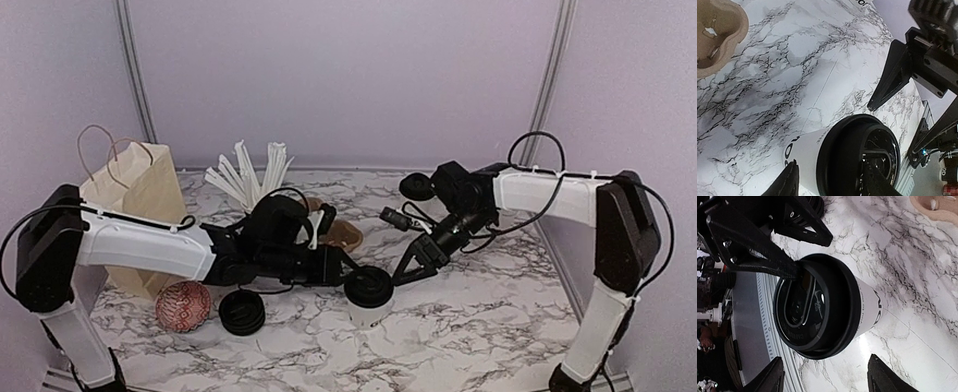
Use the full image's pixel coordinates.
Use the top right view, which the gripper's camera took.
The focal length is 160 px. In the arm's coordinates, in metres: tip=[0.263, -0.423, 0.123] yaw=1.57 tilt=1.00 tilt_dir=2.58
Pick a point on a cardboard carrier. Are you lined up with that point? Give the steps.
Cardboard carrier: pixel (705, 37)
Going straight down, the gripper lands at: (830, 169)
Offset right in the image ≈ -0.117 m
Offset up in the image ≈ 0.134 m
Image right, in the arm's axes = (cos(yaw), sin(yaw)) = (cos(1.57), sin(1.57)) = (0.001, 1.000)
Image up, in the arm's axes = (-sin(yaw), cos(yaw)) = (-1.000, 0.001)
Move = offset right * image right + offset up * image up = -0.117 * (0.001, 1.000) + 0.134 * (-1.000, 0.001) = (-0.134, -0.117) m
Target = tip + move = (0.263, -0.423) + (-0.134, -0.117) = (0.129, -0.540) m
Distance to move = sqrt((-0.134)^2 + (-0.117)^2) = 0.178 m
Lined up (within 0.02 m)? 0.178 >= 0.02, so no
